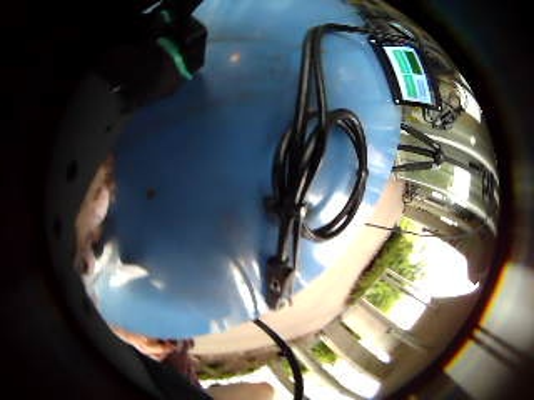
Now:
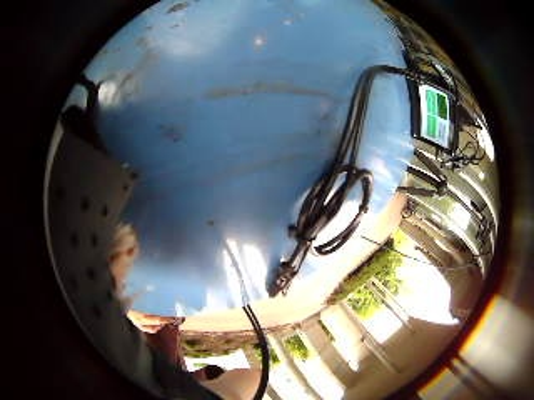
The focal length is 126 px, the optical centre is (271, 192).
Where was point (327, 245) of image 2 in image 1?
[329, 227]
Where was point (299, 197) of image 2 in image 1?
[270, 155]
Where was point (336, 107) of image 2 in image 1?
[288, 52]
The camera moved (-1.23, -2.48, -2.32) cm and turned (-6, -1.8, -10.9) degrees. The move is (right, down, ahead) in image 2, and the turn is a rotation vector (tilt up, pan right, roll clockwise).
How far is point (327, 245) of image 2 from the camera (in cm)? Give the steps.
In image 1: (329, 227)
Lens distortion: too large to triangulate
Depth by eye ≈ 11.3 cm
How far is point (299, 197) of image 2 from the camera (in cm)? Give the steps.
In image 1: (270, 155)
Lens distortion: small
With the camera's turn undone = (270, 155) rotated by (6, 1.8, 10.9) degrees = (283, 141)
Parallax in y = 141 - 197 = -56 px
Pixels from centre = 141 - 192 = -51 px
Depth = (focal length × move down - pixels from centre × move ahead) / parallax = (126 × (-2.48) - (-51) × (-2.32)) / (-56) = (-312.48 - 118.32) / (-56) = -430.8 / (-56) = 7.7 cm
